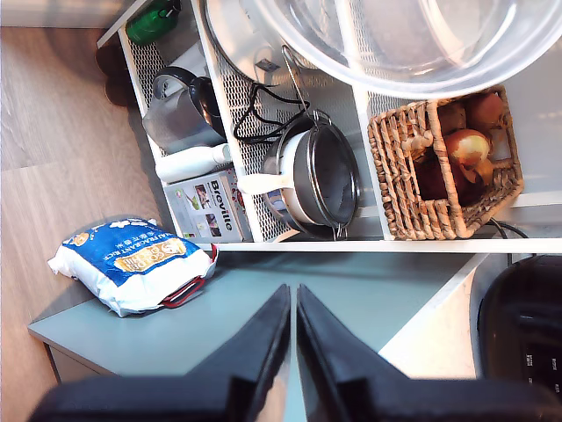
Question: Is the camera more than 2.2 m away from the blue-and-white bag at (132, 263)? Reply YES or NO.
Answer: NO

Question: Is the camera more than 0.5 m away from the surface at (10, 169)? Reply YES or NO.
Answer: YES

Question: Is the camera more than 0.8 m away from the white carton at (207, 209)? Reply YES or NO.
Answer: YES

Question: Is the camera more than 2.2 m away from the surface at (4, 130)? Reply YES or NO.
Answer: NO

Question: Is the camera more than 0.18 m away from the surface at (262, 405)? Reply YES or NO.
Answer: NO

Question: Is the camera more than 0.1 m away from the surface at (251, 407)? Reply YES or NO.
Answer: NO

